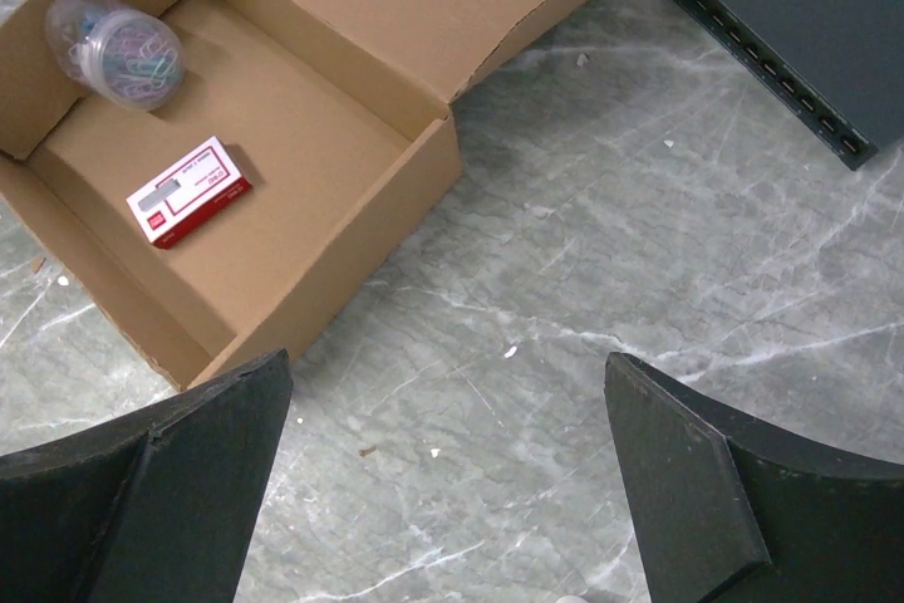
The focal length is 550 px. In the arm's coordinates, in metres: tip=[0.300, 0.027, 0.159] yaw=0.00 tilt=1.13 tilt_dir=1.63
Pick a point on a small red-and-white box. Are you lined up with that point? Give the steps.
Small red-and-white box: pixel (197, 187)
Going straight down, the gripper lands at: (493, 405)
Error right in the picture ≈ -0.179 m
Error up in the picture ≈ 0.130 m
Picture right, in the arm's axes = (cos(yaw), sin(yaw)) = (cos(0.00), sin(0.00)) = (1.000, 0.000)
Picture up, in the arm's axes = (-sin(yaw), cos(yaw)) = (0.000, 1.000)
Move = error right × picture right + error up × picture up = -0.179 × (1.000, 0.000) + 0.130 × (0.000, 1.000) = (-0.179, 0.130) m
Goal = tip + move = (0.300, 0.027) + (-0.179, 0.130) = (0.121, 0.157) m
Distance to move = √((-0.179)² + 0.130²) = 0.221 m
Lined up (within 0.02 m)? 0.221 ≥ 0.02, so no
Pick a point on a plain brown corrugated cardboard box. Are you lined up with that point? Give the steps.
Plain brown corrugated cardboard box: pixel (323, 84)
Going straight down, the gripper lands at: (493, 405)
Error right in the picture ≈ -0.110 m
Error up in the picture ≈ 0.206 m
Picture right, in the arm's axes = (cos(yaw), sin(yaw)) = (cos(0.00), sin(0.00)) = (1.000, 0.000)
Picture up, in the arm's axes = (-sin(yaw), cos(yaw)) = (0.000, 1.000)
Move = error right × picture right + error up × picture up = -0.110 × (1.000, 0.000) + 0.206 × (0.000, 1.000) = (-0.110, 0.206) m
Goal = tip + move = (0.300, 0.027) + (-0.110, 0.206) = (0.190, 0.233) m
Distance to move = √((-0.110)² + 0.206²) = 0.234 m
Lined up (within 0.02 m)? 0.234 ≥ 0.02, so no
